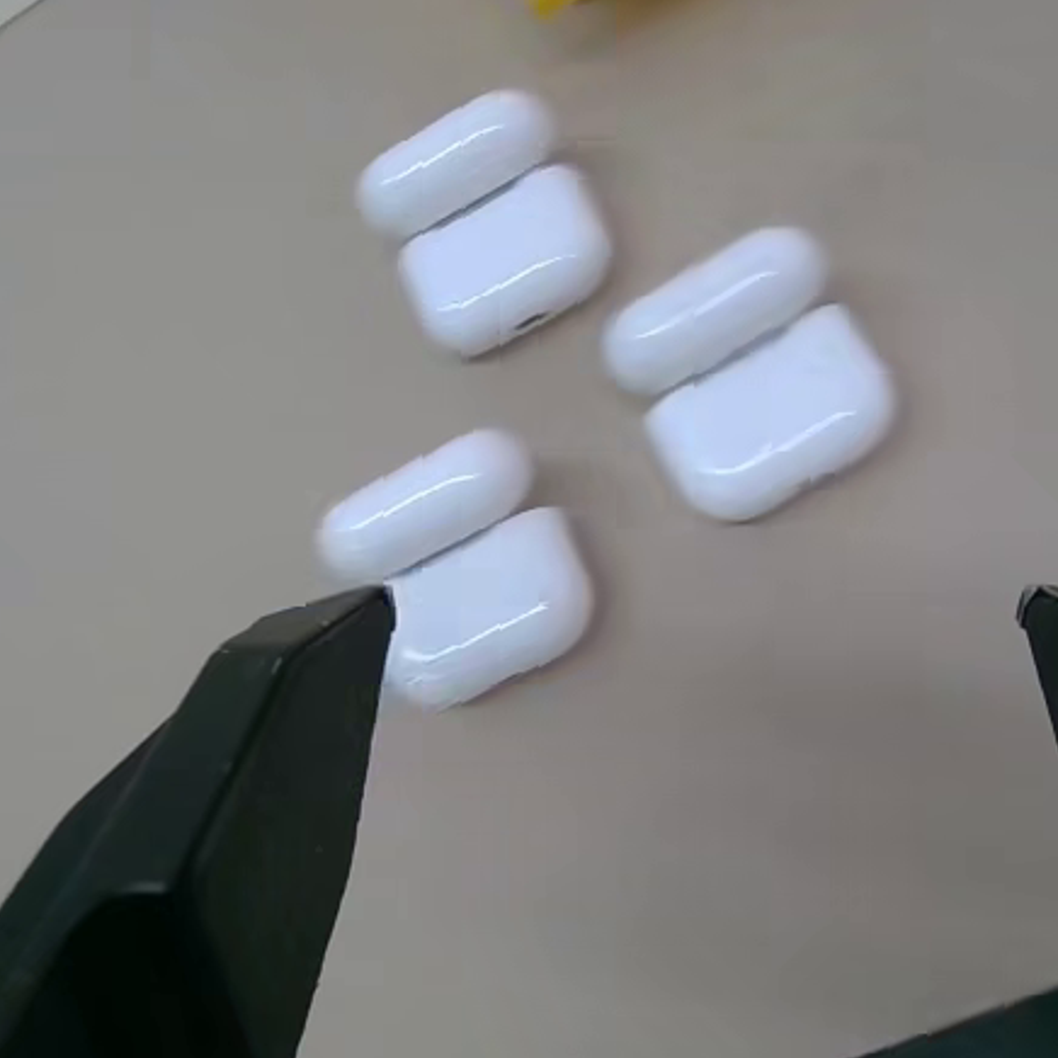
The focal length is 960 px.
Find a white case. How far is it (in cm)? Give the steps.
Location: (748, 435)
Opposite edges: (673, 479), (879, 361)
Apparent span = √((879 - 673)² + (479 - 361)²) = 237 px
Physical span ≈ 4.8 cm
Distance from the camera = focal length · physical span / apparent span = 960 · 4.8 / 237 = 19.4 cm
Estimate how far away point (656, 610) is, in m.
0.202
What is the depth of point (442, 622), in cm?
20.5
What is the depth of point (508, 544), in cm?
20.7
